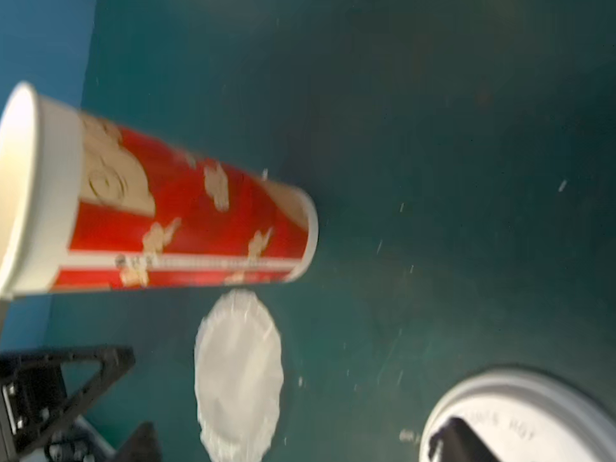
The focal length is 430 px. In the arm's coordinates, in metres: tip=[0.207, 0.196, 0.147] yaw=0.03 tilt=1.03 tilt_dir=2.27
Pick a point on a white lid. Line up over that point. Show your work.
White lid: at (551, 436)
Where the gripper would land: (504, 409)
Gap right in the image: about 0.017 m
Gap up in the image: about -0.008 m
Image right, in the arm's axes = (cos(yaw), sin(yaw)) = (cos(0.03), sin(0.03)) = (1.000, 0.030)
Image up, in the arm's axes = (-sin(yaw), cos(yaw)) = (-0.030, 1.000)
Move = gap right * image right + gap up * image up = 0.017 * (1.000, 0.030) + (-0.008) * (-0.030, 1.000) = (0.017, -0.007) m
New position = tip + move = (0.207, 0.196) + (0.017, -0.007) = (0.224, 0.189) m
Length of the move = sqrt(0.017^2 + (-0.007)^2) = 0.018 m
Lined up already (within 0.02 m)? 0.018 < 0.02, so yes
